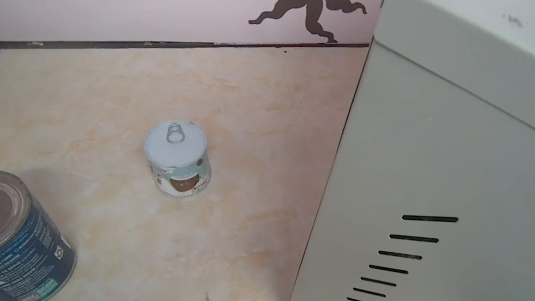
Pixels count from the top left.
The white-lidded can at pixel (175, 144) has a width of 7cm.
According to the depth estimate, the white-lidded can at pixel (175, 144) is 42cm from the camera.
